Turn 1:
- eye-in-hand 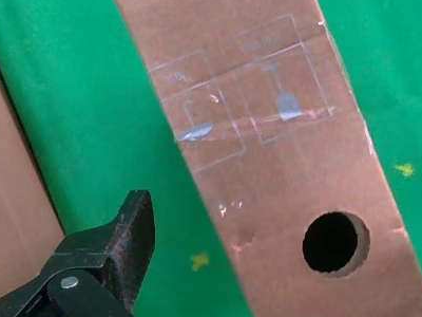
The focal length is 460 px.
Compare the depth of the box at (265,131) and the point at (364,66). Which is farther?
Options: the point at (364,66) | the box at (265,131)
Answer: the point at (364,66)
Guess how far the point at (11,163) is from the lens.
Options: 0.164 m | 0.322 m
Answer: 0.322 m
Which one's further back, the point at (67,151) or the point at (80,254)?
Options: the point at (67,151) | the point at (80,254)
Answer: the point at (67,151)
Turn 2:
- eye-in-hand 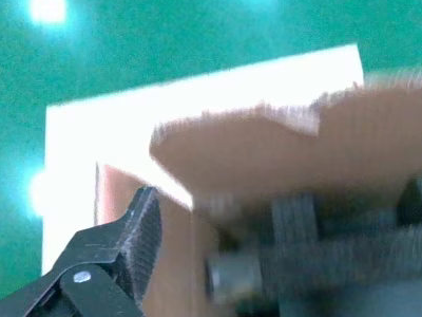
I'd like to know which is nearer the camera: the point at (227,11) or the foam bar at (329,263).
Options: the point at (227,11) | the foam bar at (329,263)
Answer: the foam bar at (329,263)
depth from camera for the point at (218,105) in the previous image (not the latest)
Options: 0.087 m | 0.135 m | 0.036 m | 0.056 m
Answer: 0.135 m
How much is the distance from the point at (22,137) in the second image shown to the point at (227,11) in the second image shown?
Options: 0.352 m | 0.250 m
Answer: 0.250 m
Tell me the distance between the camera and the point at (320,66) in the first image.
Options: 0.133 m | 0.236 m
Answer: 0.133 m
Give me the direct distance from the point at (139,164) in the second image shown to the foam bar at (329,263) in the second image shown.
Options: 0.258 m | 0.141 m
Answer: 0.258 m
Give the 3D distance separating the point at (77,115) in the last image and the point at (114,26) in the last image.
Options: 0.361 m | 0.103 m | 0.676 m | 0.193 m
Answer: 0.103 m
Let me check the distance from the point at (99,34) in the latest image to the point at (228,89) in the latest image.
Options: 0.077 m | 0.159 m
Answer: 0.159 m
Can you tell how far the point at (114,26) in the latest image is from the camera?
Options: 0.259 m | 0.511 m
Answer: 0.511 m
